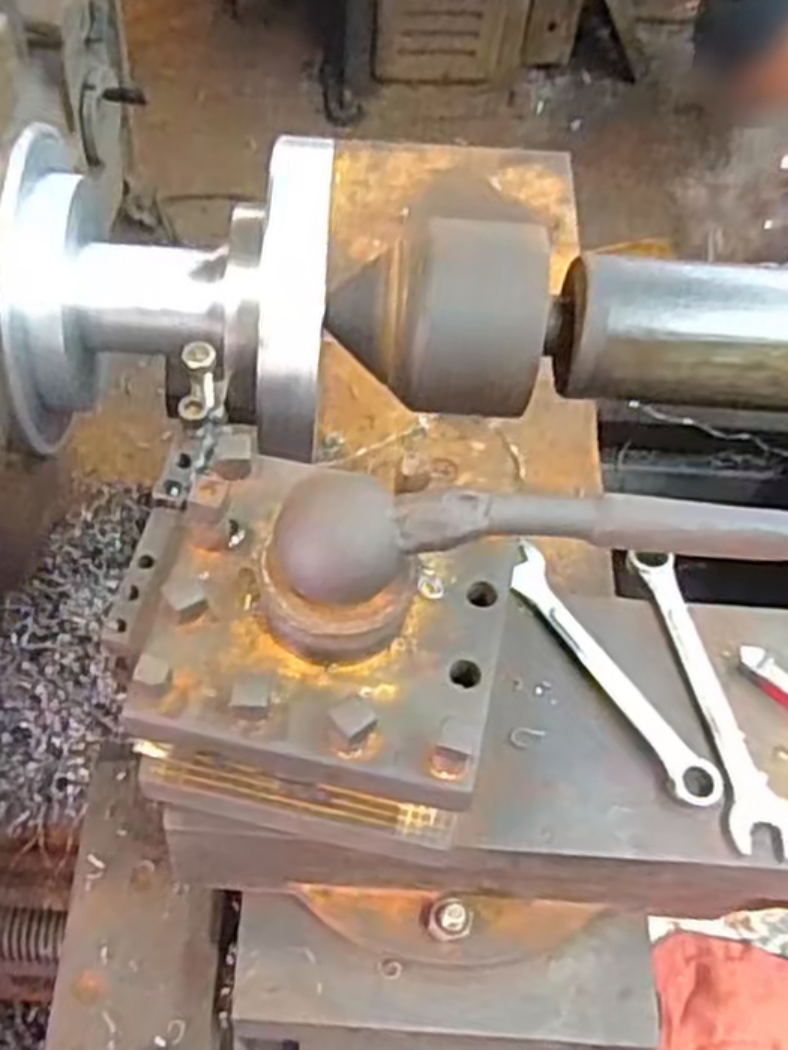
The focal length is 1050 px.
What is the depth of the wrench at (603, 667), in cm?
50.0
